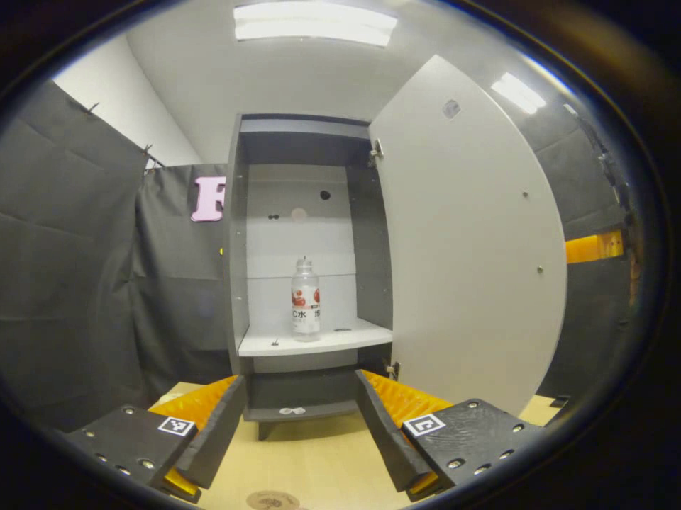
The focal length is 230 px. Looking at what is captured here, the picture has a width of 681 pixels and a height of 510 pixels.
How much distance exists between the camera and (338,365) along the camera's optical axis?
63.9cm

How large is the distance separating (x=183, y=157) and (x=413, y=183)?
243.9 centimetres

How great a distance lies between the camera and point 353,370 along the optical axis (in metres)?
0.610

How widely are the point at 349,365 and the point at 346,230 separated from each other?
49.4 cm

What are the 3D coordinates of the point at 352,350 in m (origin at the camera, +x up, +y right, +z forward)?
(-0.341, 0.047, 0.658)

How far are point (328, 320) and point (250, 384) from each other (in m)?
0.316

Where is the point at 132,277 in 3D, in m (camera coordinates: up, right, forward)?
(-0.109, -0.878, 0.661)

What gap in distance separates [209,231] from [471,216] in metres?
1.031

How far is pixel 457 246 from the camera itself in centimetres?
29.3

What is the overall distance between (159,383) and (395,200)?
121.7 centimetres

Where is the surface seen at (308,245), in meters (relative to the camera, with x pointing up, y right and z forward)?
(0.033, -0.097, 0.679)

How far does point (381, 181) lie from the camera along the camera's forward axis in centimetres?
48.8

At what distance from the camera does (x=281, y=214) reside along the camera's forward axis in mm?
667

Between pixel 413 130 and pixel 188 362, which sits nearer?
pixel 413 130

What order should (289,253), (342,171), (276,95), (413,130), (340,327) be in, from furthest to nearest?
(276,95) > (342,171) > (289,253) > (340,327) > (413,130)

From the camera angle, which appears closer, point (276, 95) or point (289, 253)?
point (289, 253)

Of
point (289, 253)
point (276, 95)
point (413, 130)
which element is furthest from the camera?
point (276, 95)

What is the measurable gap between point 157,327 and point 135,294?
19.4 cm

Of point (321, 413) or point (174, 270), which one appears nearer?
point (321, 413)

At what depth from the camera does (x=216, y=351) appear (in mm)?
756

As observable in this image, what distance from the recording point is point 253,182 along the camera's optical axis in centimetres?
65.6

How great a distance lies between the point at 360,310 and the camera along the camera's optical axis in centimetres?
67.6

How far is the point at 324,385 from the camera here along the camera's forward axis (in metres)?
0.511
